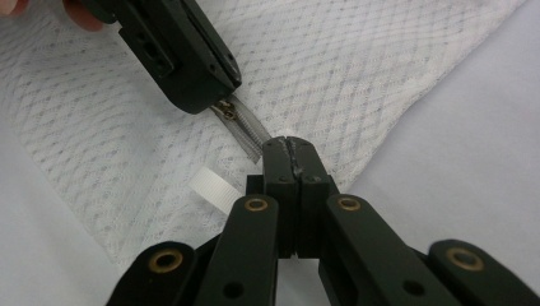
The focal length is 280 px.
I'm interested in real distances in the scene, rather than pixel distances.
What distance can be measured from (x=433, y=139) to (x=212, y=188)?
0.321ft

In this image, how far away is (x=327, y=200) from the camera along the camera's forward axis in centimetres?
7.4

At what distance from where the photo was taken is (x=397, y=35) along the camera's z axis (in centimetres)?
14.0

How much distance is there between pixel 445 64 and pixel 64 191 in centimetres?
18.9

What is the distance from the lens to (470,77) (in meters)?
0.130

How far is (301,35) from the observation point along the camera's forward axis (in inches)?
5.79

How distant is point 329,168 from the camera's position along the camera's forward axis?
0.385 feet

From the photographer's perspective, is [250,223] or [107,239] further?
[107,239]

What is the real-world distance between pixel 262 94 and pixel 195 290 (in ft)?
0.321

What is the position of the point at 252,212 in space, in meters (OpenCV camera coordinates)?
(-0.004, 0.015, 0.069)

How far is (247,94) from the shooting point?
0.135 metres

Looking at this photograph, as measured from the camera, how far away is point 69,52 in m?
0.156

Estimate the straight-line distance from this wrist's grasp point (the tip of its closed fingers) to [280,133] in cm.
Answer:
2.3

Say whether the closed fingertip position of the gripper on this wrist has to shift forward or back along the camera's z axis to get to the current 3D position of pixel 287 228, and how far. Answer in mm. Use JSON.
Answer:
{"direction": "back", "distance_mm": 32}

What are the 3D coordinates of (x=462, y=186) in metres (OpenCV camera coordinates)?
(0.078, 0.013, 0.111)

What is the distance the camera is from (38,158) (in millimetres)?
135

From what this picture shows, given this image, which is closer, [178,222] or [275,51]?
[178,222]

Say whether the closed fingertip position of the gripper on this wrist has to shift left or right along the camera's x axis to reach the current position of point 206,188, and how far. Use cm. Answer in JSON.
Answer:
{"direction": "left", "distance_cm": 3.5}

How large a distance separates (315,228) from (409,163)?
0.062m

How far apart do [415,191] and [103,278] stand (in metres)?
0.131

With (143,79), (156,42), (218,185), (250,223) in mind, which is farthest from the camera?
(143,79)

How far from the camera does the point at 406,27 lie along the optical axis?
0.464 ft

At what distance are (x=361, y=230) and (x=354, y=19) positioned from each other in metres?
0.125

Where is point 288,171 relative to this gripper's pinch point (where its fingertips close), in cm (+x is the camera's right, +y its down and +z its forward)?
(-0.3, -0.3, -2.9)

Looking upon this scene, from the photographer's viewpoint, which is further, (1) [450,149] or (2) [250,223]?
(1) [450,149]

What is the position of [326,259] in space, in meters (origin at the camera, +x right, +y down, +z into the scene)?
(0.016, 0.029, 0.075)

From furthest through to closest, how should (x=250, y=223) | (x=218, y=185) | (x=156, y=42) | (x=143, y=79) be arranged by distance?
(x=143, y=79) > (x=218, y=185) > (x=156, y=42) > (x=250, y=223)
